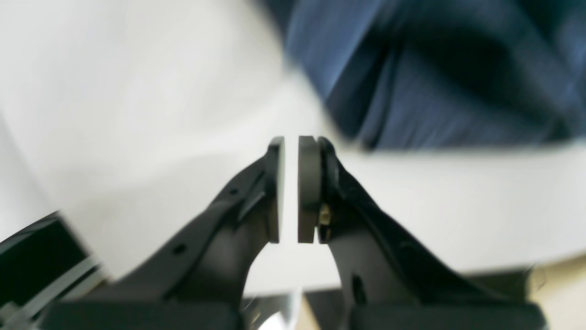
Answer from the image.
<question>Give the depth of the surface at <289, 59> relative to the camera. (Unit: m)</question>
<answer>around 0.153 metres</answer>
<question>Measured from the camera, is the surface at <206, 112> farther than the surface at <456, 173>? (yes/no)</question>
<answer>yes</answer>
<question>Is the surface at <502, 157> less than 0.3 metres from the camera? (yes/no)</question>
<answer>yes</answer>
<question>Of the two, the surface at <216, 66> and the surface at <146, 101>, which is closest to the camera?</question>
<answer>the surface at <216, 66></answer>
